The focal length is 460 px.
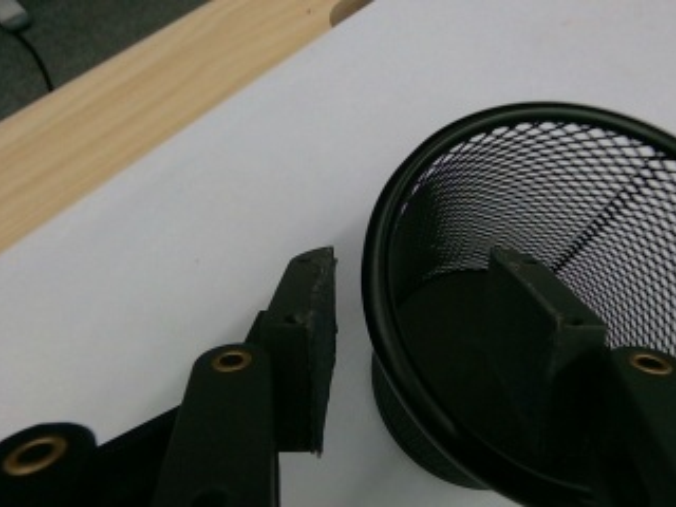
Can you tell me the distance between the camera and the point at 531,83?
0.248m

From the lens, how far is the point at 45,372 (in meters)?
0.195

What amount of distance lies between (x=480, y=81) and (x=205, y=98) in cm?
15.8

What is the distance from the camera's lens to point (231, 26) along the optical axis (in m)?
0.295

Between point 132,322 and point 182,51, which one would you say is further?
point 182,51

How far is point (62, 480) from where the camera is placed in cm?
5.3

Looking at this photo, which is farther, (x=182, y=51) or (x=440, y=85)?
(x=182, y=51)

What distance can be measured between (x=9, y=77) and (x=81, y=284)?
1.239 meters

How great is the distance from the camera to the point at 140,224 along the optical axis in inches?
8.77

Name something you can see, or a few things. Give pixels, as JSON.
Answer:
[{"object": "cup", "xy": [666, 222]}]

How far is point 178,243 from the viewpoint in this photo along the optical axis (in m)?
0.217

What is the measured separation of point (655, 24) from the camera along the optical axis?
0.862 ft

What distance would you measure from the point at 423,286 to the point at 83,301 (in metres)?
0.149

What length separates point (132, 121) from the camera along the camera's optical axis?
10.47 inches

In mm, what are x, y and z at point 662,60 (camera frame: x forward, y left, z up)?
(250, -188, 112)

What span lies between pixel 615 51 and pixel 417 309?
0.202 meters

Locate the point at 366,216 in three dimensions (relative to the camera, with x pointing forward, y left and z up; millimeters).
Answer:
(217, -14, 18)

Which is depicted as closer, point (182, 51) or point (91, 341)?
point (91, 341)
